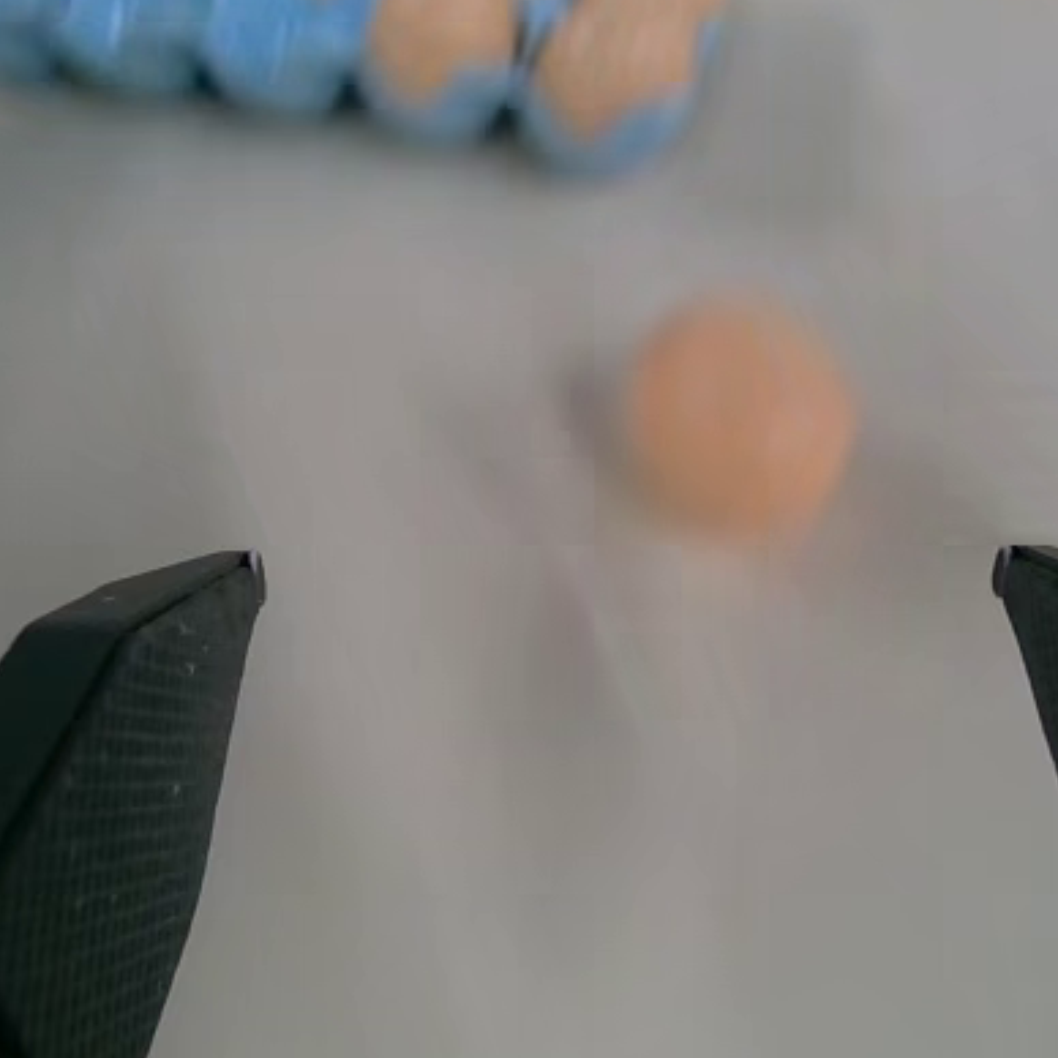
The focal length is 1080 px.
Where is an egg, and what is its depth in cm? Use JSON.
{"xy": [737, 394], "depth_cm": 20.1}
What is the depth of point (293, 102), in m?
0.310
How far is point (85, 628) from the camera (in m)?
0.075
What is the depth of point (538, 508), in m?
0.218
